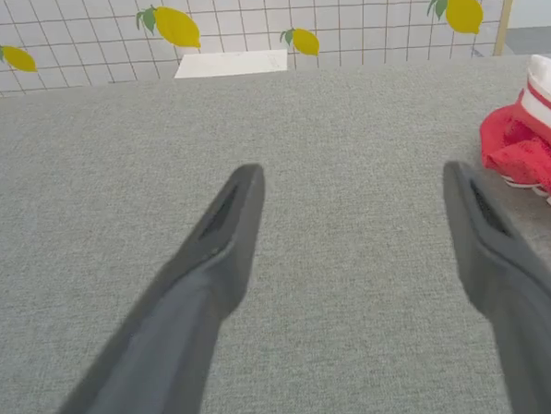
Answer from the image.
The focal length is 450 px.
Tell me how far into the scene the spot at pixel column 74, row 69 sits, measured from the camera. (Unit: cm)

That's 98.5 cm.

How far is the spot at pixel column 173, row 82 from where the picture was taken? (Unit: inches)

17.7 in or so.

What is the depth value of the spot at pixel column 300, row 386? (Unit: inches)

It's 8.6 in away.

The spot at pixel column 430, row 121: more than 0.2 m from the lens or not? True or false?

true

